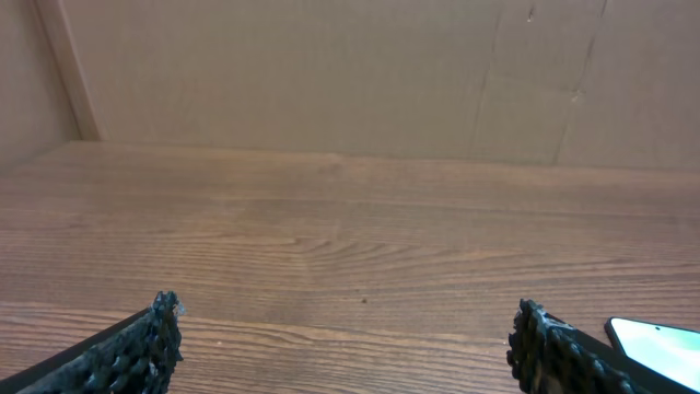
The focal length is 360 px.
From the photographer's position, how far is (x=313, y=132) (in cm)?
61.3

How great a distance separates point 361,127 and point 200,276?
0.360 m

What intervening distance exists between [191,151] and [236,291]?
37.6 cm

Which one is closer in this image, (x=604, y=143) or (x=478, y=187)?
(x=478, y=187)

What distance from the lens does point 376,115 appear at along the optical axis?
0.591 meters

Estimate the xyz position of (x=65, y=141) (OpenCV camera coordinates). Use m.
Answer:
(-0.526, -0.103, 0.647)

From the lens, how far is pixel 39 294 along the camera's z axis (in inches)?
12.78

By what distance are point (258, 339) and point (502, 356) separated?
0.196 meters

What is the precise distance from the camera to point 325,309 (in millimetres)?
319

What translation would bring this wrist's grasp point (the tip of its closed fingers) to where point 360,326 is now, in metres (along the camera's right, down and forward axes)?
(0.009, 0.076, 0.208)

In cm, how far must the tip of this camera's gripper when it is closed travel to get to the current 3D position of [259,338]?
22.3

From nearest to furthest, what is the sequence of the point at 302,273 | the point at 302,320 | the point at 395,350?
the point at 395,350
the point at 302,320
the point at 302,273

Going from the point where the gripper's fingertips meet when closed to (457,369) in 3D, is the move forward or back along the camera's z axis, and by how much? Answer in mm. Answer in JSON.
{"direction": "forward", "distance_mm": 174}

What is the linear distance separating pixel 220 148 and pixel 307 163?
17.2 cm

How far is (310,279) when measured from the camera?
35.1 centimetres

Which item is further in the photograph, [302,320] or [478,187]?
[478,187]

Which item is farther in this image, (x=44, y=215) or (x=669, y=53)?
(x=669, y=53)

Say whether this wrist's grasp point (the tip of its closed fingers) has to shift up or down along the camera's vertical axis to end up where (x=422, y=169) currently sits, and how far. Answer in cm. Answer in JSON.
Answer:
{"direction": "up", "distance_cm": 8.0}

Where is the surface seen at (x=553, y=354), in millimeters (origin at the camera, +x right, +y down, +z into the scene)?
(46, 36, 80)

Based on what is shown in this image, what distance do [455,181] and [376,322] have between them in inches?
11.96

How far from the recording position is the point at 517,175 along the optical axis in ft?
1.861

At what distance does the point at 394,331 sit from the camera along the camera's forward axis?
0.982ft

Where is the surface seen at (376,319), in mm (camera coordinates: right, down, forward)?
(23, 106, 311)

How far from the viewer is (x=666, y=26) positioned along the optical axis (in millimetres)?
504

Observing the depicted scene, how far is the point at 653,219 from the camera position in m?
0.461

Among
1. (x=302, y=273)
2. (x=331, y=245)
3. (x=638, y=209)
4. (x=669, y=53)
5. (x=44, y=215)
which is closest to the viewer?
(x=302, y=273)

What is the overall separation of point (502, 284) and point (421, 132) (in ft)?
1.043
